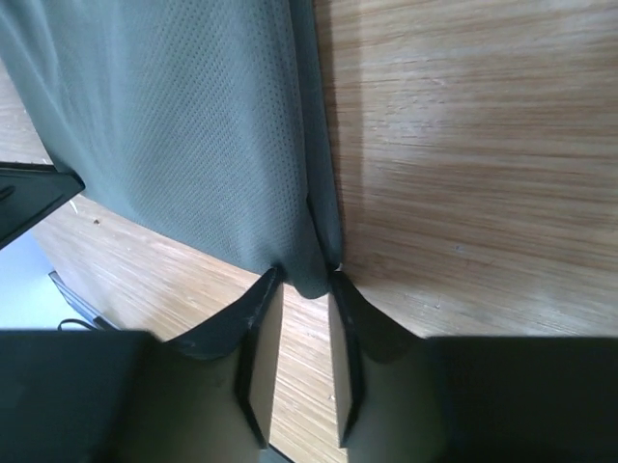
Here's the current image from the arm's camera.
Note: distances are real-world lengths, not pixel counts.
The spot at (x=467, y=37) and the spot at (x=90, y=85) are 18 centimeters apart.
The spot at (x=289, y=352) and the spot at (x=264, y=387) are 14 centimeters apart.
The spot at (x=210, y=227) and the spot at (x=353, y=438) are 12 centimeters apart.
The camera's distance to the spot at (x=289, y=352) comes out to 22 centimeters.
